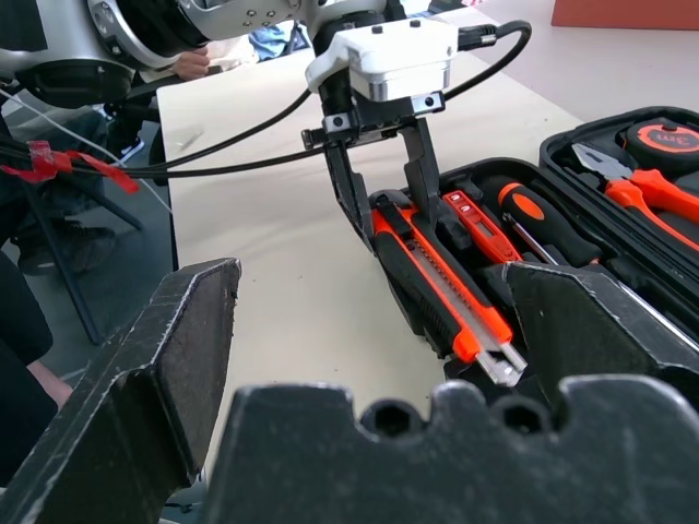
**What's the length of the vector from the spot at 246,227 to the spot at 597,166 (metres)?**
0.272 m

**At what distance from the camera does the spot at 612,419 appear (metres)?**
0.050 m

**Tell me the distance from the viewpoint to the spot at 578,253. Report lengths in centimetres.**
26.0 cm

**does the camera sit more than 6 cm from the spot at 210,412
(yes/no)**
yes

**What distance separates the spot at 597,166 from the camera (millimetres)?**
310 mm

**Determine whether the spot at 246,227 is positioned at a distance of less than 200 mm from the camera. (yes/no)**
no

